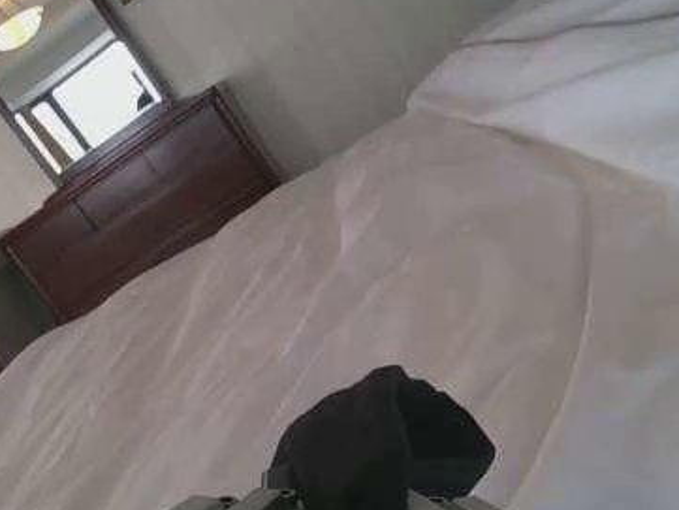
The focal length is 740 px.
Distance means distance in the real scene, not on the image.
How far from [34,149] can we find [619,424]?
336.0 cm

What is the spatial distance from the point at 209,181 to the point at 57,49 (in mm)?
981

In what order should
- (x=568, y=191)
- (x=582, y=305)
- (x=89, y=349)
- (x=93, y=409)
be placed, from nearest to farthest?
(x=582, y=305)
(x=568, y=191)
(x=93, y=409)
(x=89, y=349)

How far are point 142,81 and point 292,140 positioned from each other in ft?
2.38

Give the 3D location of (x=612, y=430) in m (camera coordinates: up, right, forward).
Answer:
(-0.085, 0.131, 0.358)

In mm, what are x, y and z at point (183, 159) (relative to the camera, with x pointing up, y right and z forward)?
(384, -631, 2973)

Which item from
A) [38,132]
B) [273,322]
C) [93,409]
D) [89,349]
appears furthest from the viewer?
[38,132]

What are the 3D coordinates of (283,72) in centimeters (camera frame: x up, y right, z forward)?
(81.6, -25.8, 337.4)

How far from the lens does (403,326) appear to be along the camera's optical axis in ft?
2.02

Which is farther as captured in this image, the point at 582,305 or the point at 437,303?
the point at 437,303

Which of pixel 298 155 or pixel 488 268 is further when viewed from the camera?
pixel 298 155

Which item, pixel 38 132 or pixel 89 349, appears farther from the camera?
pixel 38 132

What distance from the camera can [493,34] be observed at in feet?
3.69

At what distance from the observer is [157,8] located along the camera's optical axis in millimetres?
3259

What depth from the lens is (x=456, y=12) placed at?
335.7 cm

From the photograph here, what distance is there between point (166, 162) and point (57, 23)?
87.5 centimetres

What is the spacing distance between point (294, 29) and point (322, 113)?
0.39 m

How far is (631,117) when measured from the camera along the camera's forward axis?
0.63 m

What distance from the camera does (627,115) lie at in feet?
2.09

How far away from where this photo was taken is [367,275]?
2.464 feet

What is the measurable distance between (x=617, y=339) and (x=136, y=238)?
281.7 centimetres

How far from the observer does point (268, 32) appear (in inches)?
130.90

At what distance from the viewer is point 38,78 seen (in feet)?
10.73
